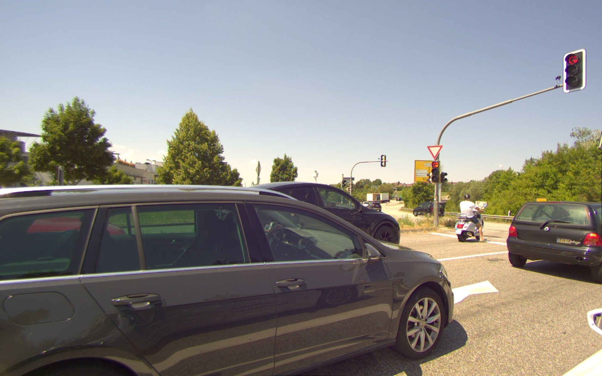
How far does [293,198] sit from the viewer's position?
2.44m

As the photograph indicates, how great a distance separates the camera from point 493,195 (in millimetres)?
57168

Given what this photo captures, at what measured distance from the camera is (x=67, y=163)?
2306cm

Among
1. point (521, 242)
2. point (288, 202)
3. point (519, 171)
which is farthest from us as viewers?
point (519, 171)

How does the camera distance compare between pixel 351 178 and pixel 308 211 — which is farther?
pixel 351 178

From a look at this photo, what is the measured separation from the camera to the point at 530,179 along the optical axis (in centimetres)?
4312

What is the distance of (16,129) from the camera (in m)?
64.7

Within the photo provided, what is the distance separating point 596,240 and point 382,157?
3297cm

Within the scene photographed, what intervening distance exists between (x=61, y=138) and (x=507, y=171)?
76.0m

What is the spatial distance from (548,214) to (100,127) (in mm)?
27698

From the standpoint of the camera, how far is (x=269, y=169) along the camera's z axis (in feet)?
160

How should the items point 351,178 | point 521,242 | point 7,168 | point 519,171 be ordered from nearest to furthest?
point 521,242
point 7,168
point 351,178
point 519,171

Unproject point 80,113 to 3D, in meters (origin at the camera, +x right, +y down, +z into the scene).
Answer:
(-16.62, -5.50, 23.06)

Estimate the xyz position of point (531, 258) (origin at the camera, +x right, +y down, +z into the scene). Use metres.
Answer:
(5.34, 1.54, 7.23)

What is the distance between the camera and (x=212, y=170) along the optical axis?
27.6 metres

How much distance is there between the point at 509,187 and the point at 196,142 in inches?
2124

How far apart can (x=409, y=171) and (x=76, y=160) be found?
4547cm

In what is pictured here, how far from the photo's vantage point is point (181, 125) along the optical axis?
86.9ft

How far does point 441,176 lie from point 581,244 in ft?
37.9

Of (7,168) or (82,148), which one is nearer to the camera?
(82,148)

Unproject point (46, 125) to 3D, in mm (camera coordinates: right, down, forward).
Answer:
(-17987, -4363, 21647)

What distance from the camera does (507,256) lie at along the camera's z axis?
6647 millimetres

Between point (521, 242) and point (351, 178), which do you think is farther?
point (351, 178)
